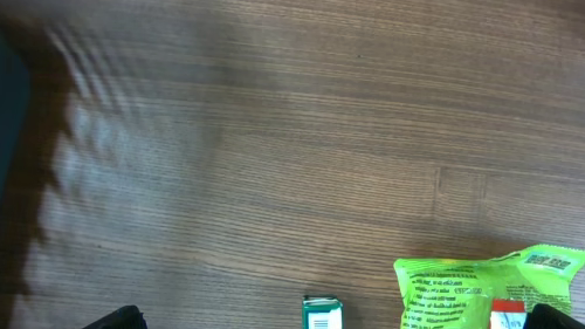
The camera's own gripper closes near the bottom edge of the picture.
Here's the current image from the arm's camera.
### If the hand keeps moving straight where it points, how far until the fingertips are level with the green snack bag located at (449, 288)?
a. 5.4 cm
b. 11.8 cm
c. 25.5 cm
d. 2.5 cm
b

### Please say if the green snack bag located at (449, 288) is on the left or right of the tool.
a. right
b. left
a

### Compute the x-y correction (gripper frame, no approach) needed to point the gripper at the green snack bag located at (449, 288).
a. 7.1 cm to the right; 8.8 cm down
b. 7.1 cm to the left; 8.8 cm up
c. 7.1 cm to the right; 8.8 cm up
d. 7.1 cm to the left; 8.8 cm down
a

